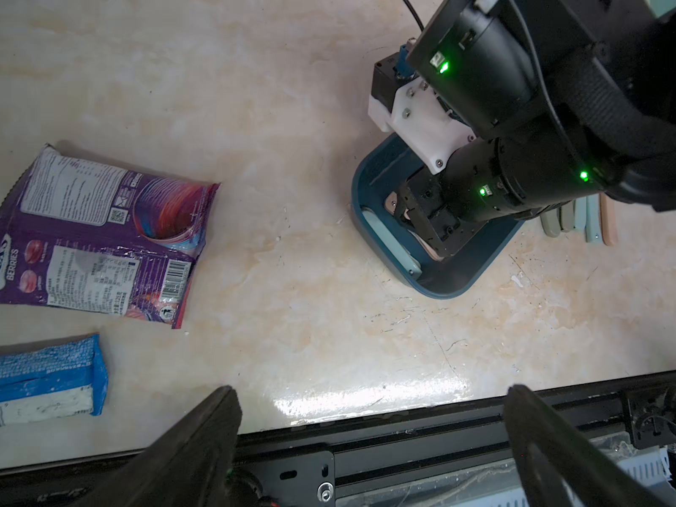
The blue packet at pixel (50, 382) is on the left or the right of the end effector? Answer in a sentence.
The blue packet at pixel (50, 382) lies to the gripper's left.
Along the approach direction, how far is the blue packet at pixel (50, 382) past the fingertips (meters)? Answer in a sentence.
The gripper's remaining advance to be level with the blue packet at pixel (50, 382) is 0.096 meters.
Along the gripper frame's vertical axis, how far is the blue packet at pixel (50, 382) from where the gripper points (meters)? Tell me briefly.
You'd move 0.109 meters down.
